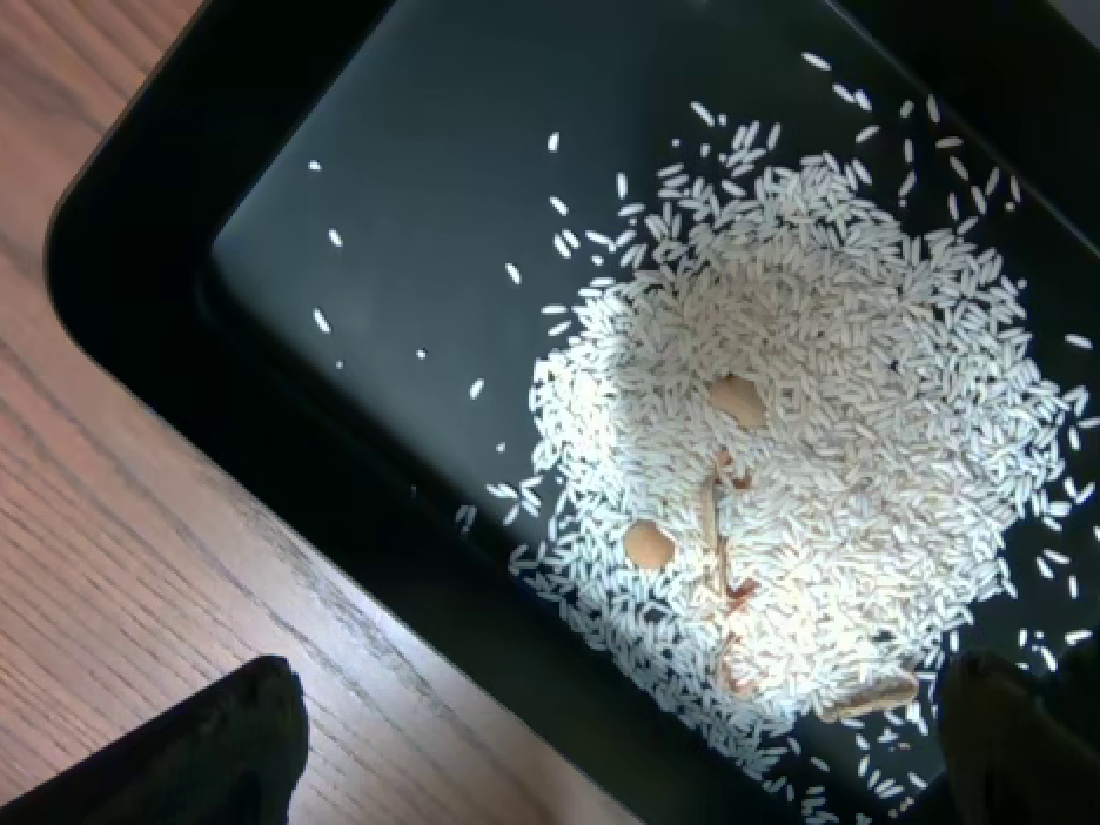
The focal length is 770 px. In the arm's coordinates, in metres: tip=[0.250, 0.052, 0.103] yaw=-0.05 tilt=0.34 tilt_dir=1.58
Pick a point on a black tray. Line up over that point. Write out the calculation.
Black tray: pixel (360, 454)
Where the gripper would land: (619, 503)
Gap right in the image ≈ -0.071 m
Gap up in the image ≈ 0.011 m
Image right, in the arm's axes = (cos(yaw), sin(yaw)) = (cos(-0.05), sin(-0.05)) = (0.999, -0.050)
Image up, in the arm's axes = (-sin(yaw), cos(yaw)) = (0.050, 0.999)
Move = gap right × image right + gap up × image up = -0.071 × (0.999, -0.050) + 0.011 × (0.050, 0.999) = (-0.070, 0.015) m
New position = tip + move = (0.250, 0.052) + (-0.070, 0.015) = (0.180, 0.067) m
Length of the move = √((-0.070)² + 0.015²) = 0.072 m
Lined up already (within 0.02 m)? 0.072 ≥ 0.02, so no
